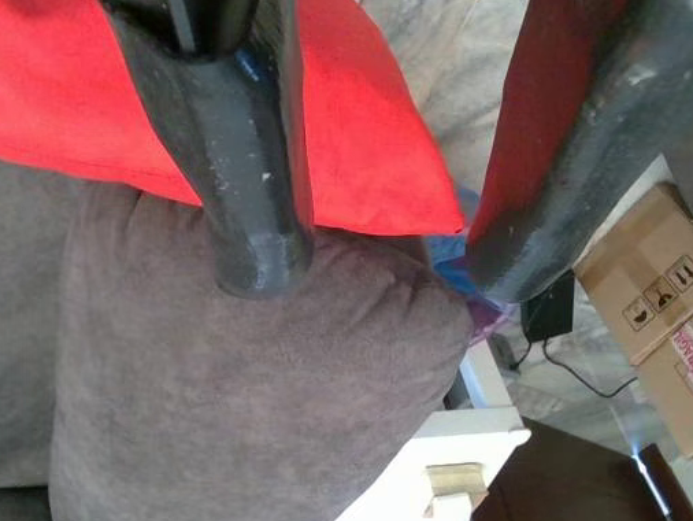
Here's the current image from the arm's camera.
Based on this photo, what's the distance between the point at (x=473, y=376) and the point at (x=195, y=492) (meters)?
0.651m.
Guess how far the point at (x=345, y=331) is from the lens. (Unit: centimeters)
30.6cm.
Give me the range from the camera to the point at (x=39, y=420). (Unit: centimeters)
51.8cm.
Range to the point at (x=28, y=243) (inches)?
14.9in.
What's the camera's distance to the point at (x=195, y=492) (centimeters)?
38.8cm.
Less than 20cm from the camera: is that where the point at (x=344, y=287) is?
No.
